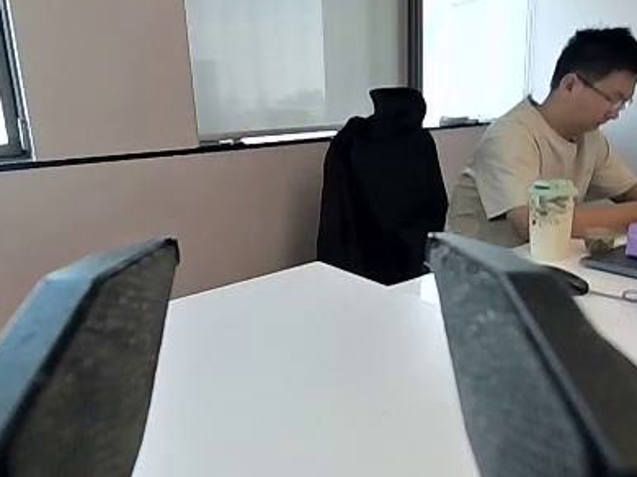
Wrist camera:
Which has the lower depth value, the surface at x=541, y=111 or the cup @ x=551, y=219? cup @ x=551, y=219
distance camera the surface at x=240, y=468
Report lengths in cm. 43.2
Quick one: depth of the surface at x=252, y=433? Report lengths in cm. 47.3
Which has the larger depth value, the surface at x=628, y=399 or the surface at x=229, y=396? surface at x=229, y=396
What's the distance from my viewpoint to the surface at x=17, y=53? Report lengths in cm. 113.3
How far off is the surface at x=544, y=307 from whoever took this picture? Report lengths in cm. 6.9
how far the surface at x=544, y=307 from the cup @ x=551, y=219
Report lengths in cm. 85.3
